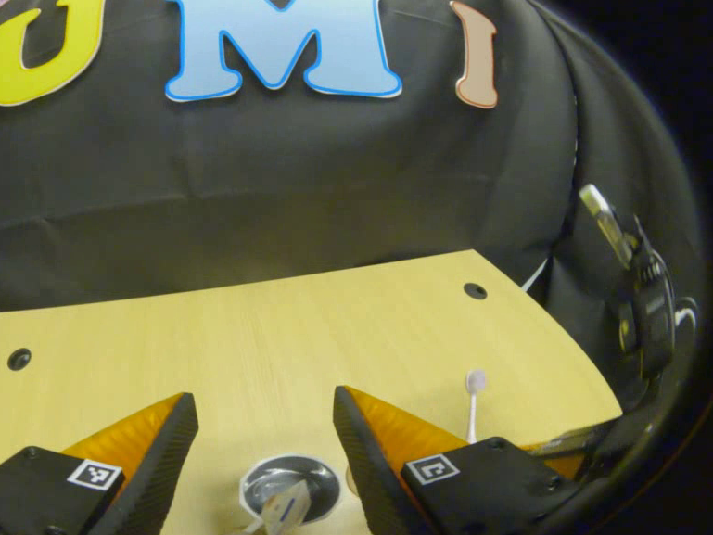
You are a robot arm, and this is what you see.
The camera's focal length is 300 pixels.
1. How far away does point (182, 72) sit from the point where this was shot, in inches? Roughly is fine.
13 in
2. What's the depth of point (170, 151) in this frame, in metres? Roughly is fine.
0.40 m
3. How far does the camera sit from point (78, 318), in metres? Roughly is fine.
0.36 m
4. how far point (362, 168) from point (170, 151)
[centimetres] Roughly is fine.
37 cm
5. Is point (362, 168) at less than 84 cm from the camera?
Yes
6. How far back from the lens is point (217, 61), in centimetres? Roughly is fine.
35 cm
